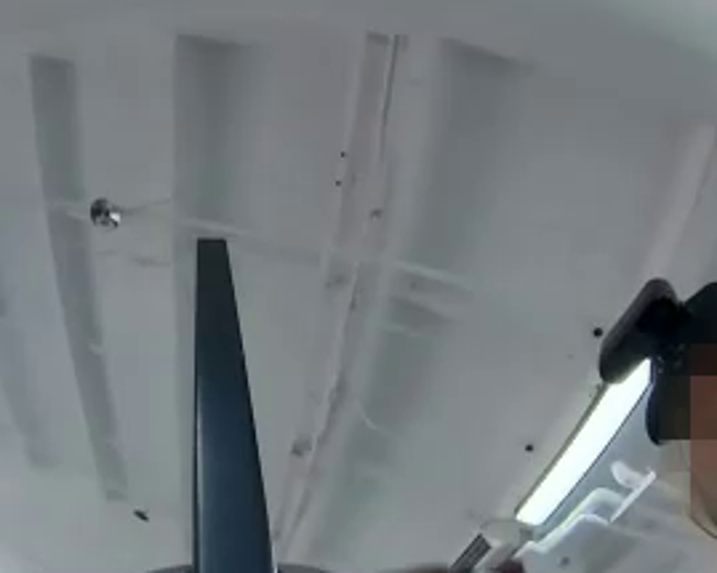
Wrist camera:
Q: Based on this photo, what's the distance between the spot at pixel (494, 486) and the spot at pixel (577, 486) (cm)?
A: Roughly 101 cm.
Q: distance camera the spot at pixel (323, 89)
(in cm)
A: Roughly 242 cm.
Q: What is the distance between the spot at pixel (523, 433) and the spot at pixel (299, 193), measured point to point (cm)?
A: Roughly 227 cm.
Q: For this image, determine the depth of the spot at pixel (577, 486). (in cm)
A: Roughly 214 cm.
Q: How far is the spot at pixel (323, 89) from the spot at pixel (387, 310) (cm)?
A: Roughly 143 cm.
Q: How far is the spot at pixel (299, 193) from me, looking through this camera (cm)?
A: Roughly 267 cm.
